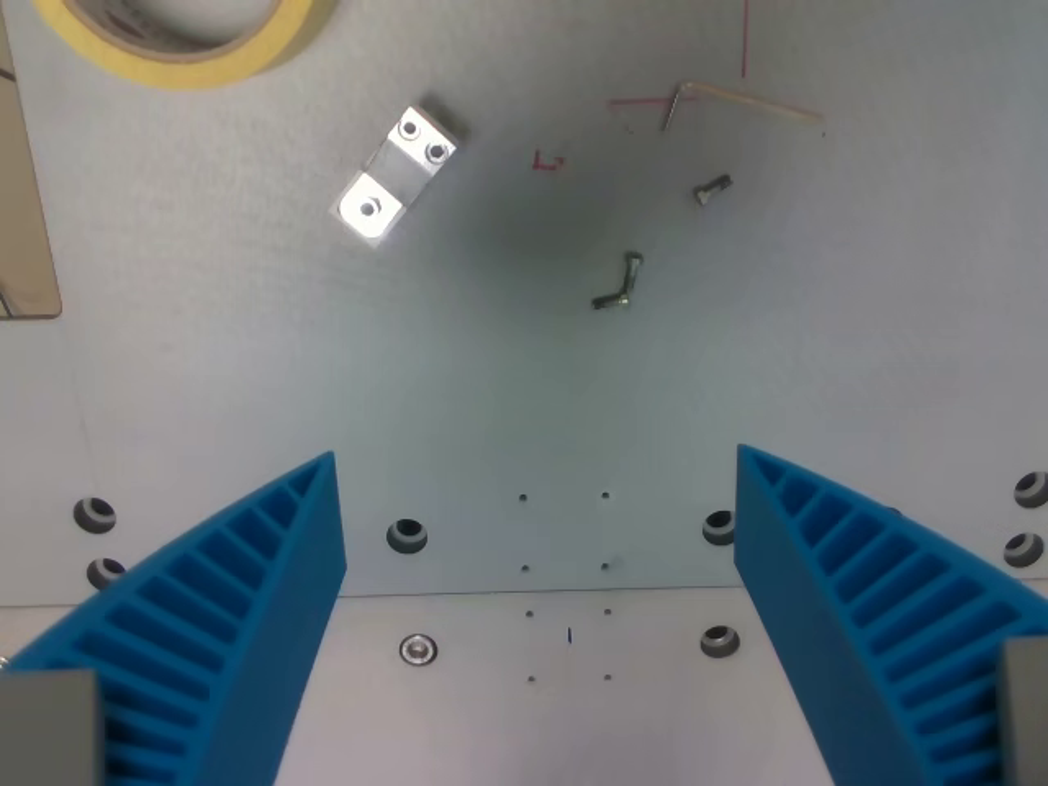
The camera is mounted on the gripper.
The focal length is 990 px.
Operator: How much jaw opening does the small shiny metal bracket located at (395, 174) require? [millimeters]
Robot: 17 millimeters
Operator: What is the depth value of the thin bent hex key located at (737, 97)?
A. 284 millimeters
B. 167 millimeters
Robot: A
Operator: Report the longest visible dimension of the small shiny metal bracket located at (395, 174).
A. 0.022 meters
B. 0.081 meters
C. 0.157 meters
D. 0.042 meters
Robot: D
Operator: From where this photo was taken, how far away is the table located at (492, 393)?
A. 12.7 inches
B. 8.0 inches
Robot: A
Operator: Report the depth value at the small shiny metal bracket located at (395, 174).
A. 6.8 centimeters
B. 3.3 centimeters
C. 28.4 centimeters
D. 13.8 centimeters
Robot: C
